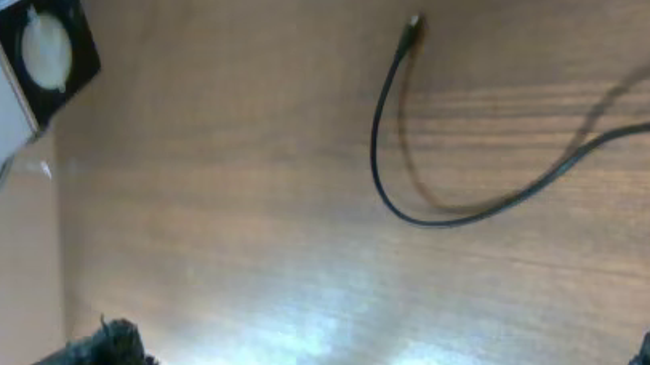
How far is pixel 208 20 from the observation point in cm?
57.0

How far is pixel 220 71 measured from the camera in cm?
55.7

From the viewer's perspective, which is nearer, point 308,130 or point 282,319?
point 308,130

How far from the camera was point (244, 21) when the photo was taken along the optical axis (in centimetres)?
52.0

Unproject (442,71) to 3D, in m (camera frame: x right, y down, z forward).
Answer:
(0.080, -0.076, 0.343)

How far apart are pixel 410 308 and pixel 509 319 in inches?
3.20

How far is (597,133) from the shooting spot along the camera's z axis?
0.877ft

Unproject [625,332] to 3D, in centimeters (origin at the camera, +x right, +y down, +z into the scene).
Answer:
(16.2, 8.1, 26.3)

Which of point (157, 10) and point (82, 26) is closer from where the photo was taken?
point (82, 26)

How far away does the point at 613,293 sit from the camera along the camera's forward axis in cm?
26.7

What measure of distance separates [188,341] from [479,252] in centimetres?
42.7

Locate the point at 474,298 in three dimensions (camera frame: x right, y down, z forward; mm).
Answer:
(99, 76, 335)

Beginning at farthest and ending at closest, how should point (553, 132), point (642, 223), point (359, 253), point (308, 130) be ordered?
point (308, 130) > point (359, 253) > point (553, 132) > point (642, 223)

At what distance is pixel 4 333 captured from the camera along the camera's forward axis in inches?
36.83

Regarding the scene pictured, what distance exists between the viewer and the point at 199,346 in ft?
2.04

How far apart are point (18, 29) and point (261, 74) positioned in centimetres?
22.2

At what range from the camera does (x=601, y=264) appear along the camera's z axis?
10.66 inches

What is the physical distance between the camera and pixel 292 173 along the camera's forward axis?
1.553ft

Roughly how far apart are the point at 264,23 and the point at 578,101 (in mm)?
314

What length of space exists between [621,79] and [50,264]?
0.97 meters

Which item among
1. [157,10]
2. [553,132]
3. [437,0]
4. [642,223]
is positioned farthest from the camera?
[157,10]

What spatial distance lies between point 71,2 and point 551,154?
1.032 feet
